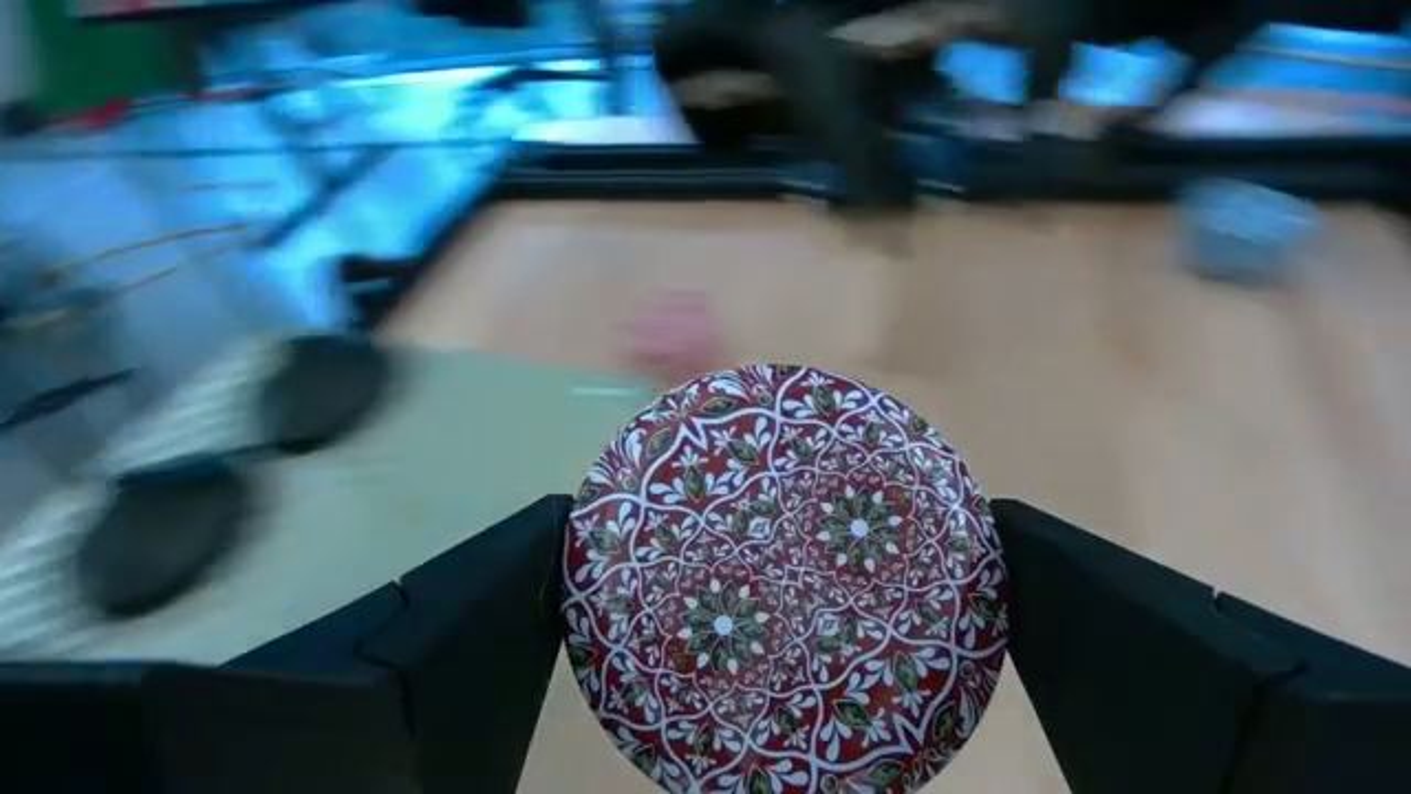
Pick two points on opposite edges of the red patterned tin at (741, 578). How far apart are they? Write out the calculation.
Physical size: about 5.8 cm
Edge pixels: (563, 578), (1004, 578)
Size in the image = 1004 - 563 = 441 px
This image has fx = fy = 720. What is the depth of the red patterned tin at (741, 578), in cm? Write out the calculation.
Depth = focal length * physical size / size in the image = 720 * 5.8 / 441 = 9.5 cm
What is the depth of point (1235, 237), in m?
0.442
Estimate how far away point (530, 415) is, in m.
0.271
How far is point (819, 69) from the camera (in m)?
0.219
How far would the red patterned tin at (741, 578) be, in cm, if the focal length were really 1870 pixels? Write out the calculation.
Depth = focal length * physical size / size in the image = 1870 * 5.8 / 441 = 24.6 cm
